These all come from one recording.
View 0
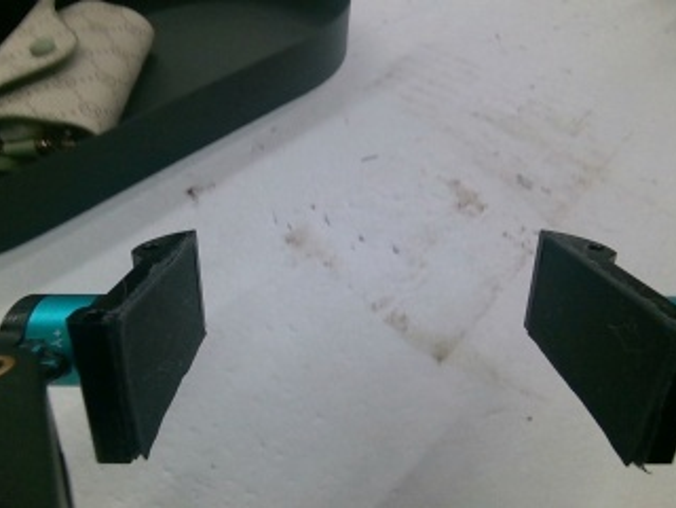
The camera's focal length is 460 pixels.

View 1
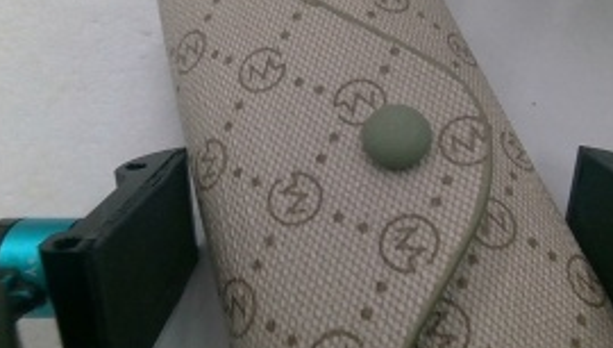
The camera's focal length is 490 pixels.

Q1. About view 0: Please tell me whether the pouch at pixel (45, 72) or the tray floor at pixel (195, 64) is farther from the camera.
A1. the tray floor

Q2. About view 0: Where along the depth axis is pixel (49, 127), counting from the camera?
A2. 18.3 cm

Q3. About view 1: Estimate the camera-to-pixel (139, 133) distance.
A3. 11.5 cm

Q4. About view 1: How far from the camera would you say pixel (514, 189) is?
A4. 7.6 cm

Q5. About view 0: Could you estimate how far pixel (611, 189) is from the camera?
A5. 21.1 cm

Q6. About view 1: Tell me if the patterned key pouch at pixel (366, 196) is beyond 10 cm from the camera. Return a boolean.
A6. false

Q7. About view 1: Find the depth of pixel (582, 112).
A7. 11.2 cm

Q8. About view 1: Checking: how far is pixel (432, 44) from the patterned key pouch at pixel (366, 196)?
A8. 3.6 cm

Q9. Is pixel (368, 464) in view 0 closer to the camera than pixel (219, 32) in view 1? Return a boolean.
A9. false

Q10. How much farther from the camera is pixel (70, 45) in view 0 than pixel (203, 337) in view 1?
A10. 10.3 cm

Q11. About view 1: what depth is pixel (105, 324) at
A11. 6.6 cm

